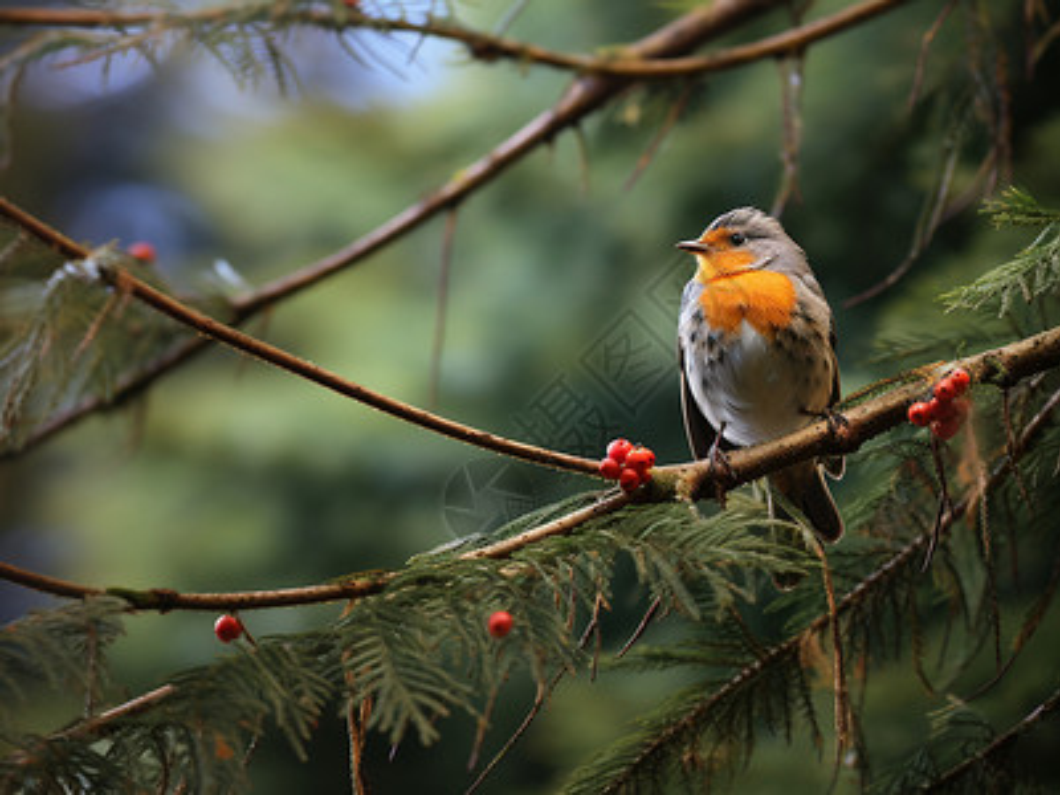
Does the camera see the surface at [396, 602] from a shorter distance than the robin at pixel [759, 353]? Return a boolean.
True
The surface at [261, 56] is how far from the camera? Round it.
The camera is 66 cm from the surface at [261, 56].
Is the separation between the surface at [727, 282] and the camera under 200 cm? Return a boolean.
True
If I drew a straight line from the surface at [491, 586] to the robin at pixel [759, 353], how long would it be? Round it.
approx 21 cm
